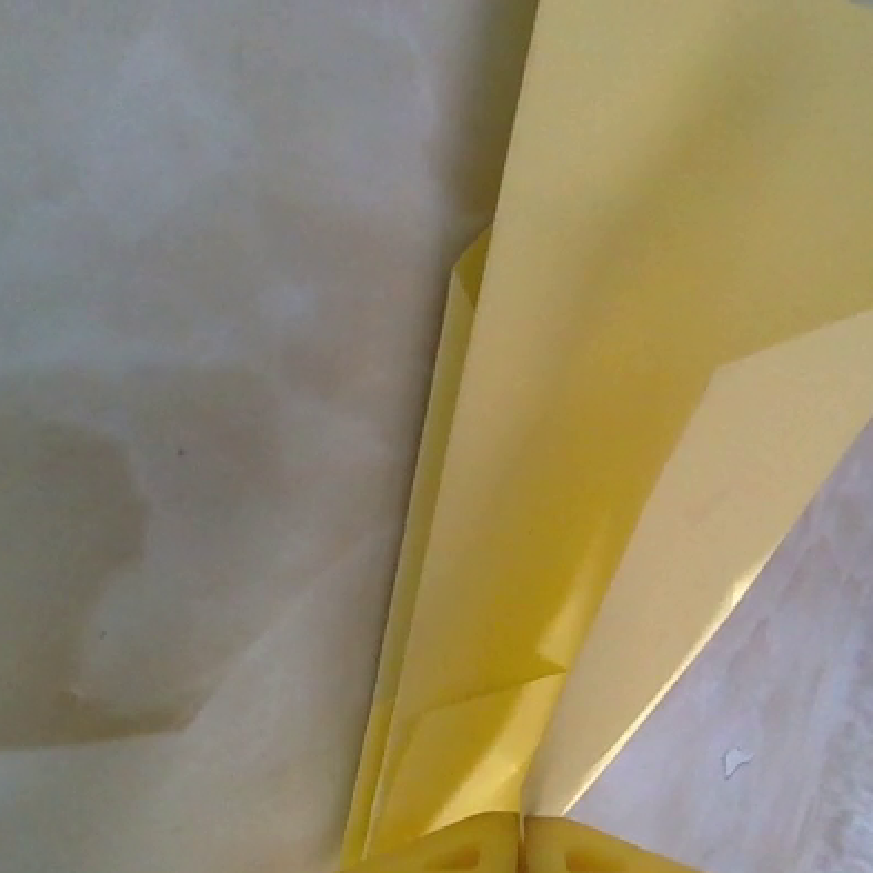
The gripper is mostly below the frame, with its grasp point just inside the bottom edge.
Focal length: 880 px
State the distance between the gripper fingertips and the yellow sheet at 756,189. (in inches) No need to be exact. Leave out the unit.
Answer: 3
